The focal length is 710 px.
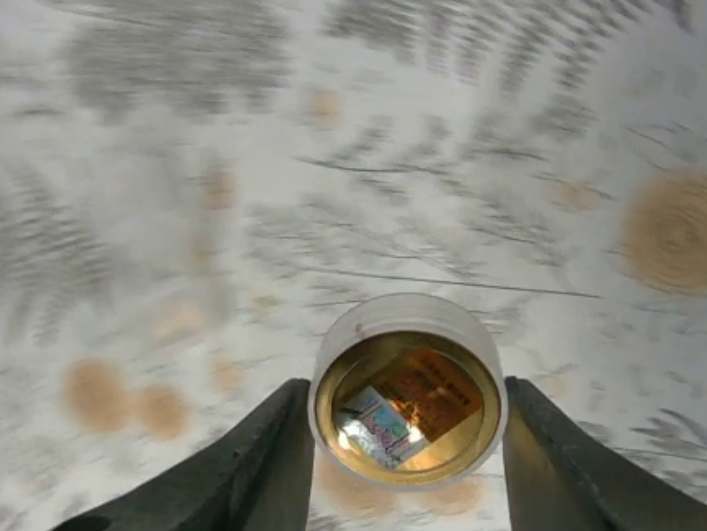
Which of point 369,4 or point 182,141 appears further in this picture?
point 182,141

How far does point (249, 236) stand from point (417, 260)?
3.13 inches

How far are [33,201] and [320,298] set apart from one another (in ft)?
0.533

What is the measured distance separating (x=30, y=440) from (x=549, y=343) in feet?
0.931

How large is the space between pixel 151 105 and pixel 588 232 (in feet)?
0.669

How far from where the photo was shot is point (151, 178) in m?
0.340

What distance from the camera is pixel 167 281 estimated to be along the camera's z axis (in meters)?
0.343

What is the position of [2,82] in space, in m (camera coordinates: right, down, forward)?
(-0.172, -0.090, 0.367)

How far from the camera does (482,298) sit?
28.5cm

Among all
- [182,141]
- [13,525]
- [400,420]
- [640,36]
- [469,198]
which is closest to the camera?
[400,420]

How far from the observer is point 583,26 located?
259 mm

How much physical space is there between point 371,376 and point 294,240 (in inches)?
7.31

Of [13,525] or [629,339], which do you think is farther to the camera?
[13,525]

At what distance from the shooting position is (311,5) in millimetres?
300

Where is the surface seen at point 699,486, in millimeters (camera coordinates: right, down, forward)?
(134, 86, 259)

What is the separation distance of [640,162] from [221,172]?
179mm

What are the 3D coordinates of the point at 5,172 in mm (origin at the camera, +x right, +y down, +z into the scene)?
(-175, -46, 373)

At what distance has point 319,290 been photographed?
1.026 ft

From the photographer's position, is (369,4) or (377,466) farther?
(369,4)

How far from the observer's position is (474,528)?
11.70 inches

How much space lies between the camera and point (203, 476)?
0.093 meters

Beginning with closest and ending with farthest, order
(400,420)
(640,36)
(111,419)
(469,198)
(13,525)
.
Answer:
(400,420)
(640,36)
(469,198)
(111,419)
(13,525)

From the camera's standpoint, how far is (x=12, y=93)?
36.6 centimetres
